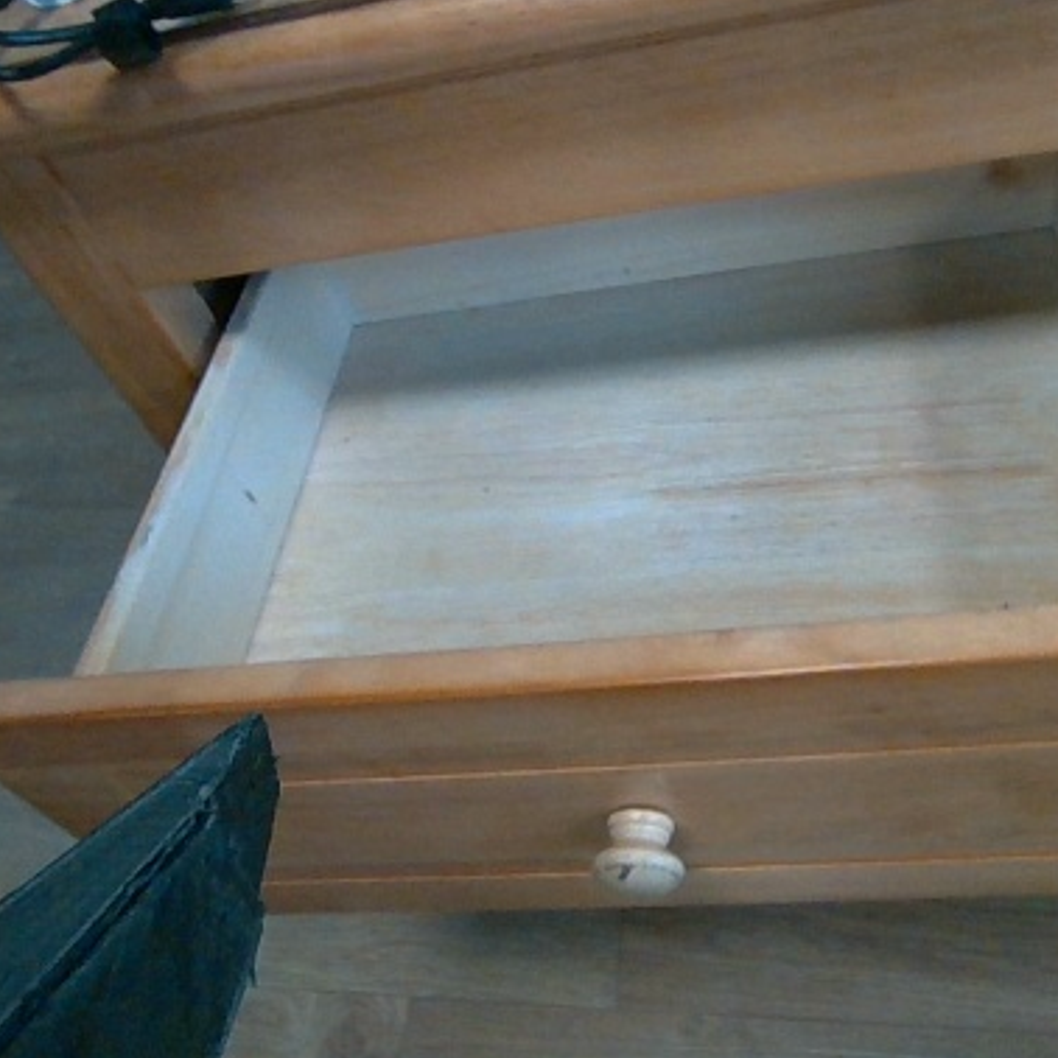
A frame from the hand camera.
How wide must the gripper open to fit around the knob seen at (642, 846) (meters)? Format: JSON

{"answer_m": 0.020}

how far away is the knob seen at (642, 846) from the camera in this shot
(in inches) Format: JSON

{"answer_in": 11.9}

